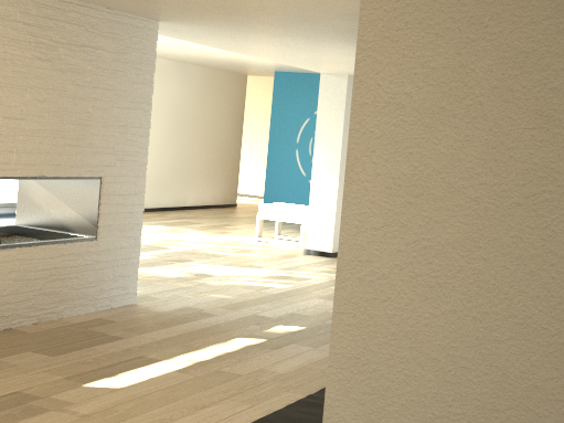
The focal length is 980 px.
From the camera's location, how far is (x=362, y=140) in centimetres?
217

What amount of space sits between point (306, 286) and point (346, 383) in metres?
6.09

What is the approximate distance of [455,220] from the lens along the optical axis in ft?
6.82

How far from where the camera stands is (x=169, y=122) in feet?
46.5

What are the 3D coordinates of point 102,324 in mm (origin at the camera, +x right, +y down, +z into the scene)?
(-1105, 690, 6005)

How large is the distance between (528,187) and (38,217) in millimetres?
4963

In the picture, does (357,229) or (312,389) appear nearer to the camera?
(357,229)

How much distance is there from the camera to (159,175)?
14.1 meters

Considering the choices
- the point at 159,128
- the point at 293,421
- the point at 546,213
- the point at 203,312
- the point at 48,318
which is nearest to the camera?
the point at 546,213

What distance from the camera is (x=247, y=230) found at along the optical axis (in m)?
12.6

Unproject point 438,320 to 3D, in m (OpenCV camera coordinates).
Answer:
(0.33, 0.23, 2.10)

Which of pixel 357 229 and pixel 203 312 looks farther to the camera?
pixel 203 312

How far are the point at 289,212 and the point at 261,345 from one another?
5.45m

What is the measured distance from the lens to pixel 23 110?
551cm

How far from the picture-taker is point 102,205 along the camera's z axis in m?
6.29

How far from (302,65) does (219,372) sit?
510 centimetres

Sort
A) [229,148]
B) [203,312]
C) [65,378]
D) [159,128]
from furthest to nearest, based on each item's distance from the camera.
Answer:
[229,148] → [159,128] → [203,312] → [65,378]

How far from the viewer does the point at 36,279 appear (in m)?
5.81

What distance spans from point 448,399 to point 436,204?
411mm

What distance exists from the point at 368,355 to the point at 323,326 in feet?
14.6

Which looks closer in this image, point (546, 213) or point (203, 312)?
point (546, 213)

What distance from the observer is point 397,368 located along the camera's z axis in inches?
84.5

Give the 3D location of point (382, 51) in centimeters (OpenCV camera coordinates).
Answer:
(22, -35, 214)
